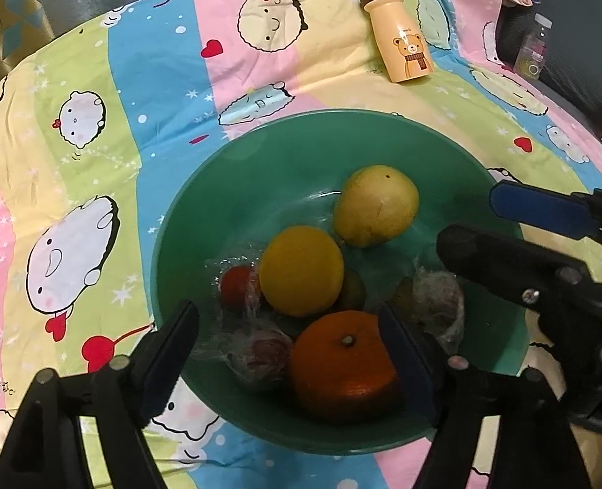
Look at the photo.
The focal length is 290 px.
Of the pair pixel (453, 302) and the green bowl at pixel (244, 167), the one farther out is the green bowl at pixel (244, 167).
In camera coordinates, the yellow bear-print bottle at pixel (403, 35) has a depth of 0.284 m.
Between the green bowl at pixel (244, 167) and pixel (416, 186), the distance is 0.130 m.
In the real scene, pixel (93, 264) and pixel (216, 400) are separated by 0.225 m, point to point.
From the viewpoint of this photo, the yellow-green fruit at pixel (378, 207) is 0.182 m away.
